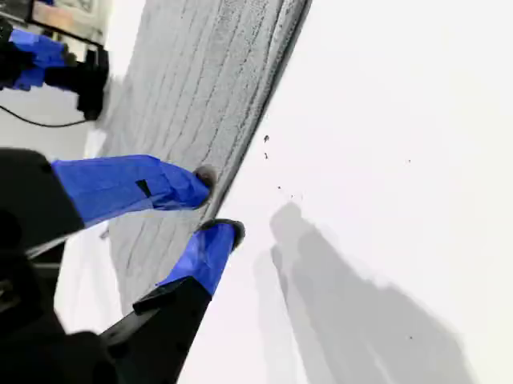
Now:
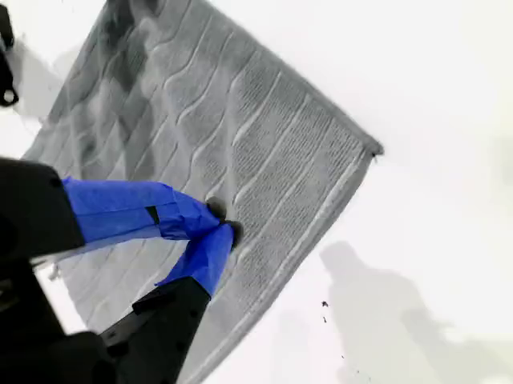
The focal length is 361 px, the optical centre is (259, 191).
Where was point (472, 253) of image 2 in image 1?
out of view
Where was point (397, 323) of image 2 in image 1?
[327, 122]
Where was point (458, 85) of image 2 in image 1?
out of view
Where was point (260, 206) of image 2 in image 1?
[219, 80]
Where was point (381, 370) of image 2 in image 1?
[315, 193]
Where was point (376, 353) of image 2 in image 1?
[310, 174]
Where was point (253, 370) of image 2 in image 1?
hidden
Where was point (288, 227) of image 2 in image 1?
[238, 83]
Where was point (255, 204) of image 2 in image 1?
[216, 80]
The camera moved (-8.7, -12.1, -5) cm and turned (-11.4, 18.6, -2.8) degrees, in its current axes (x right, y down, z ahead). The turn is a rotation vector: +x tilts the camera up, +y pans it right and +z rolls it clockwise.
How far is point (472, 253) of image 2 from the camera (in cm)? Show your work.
Same point in image 1: out of view, so can't triangulate
Depth by eye ≈ 16.2 cm
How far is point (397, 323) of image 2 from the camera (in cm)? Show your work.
Same point in image 1: (327, 122)
Lens distortion: small
Without the rotation = (327, 122) rotated by (11.4, -18.6, 2.8) degrees = (214, 45)
Parallax in y = 45 - 323 = -278 px
Pixels from centre = 45 - 191 = -146 px
Depth = (focal length * move down - pixels from centre * move ahead) / parallax = (361 * (-12.1) - (-146) * (-5)) / (-278) = (-4368.1 - 730) / (-278) = -5098.1 / (-278) = 18.3 cm
